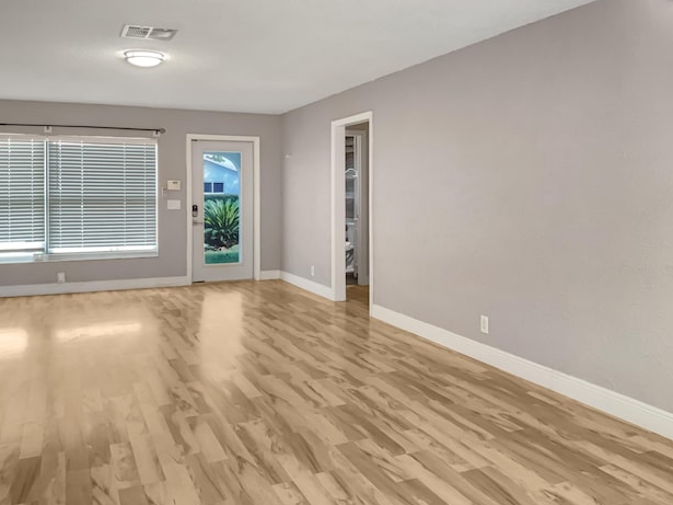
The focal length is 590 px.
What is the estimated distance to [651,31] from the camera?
3.13 m

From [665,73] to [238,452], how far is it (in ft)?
9.56

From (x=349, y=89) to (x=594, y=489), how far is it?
4.91m

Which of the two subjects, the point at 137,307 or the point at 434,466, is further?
the point at 137,307

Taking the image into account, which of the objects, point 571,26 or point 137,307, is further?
point 137,307

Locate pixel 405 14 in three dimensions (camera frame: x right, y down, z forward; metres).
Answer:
(0.45, -1.54, 3.79)

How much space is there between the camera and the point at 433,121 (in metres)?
5.01

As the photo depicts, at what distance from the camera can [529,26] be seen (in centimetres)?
396

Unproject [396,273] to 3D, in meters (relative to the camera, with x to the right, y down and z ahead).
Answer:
(0.58, 0.20, 5.62)

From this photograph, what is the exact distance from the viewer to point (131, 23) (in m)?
3.99

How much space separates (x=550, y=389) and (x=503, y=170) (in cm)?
154

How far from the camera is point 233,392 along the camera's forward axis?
12.2 feet

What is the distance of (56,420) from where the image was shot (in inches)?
129

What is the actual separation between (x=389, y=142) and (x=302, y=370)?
2.51 metres

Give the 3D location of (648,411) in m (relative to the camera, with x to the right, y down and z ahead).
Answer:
(1.69, 0.86, 3.19)

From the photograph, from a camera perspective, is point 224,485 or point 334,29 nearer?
point 224,485

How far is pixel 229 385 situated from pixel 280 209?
5.05m

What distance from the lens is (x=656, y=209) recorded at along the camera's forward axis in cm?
314

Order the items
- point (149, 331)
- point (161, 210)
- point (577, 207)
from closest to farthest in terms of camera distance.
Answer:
point (577, 207), point (149, 331), point (161, 210)

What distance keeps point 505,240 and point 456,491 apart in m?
2.18

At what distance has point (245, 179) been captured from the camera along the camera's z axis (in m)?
8.54

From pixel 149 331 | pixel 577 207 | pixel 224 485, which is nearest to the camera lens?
pixel 224 485

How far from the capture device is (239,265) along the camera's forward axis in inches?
340
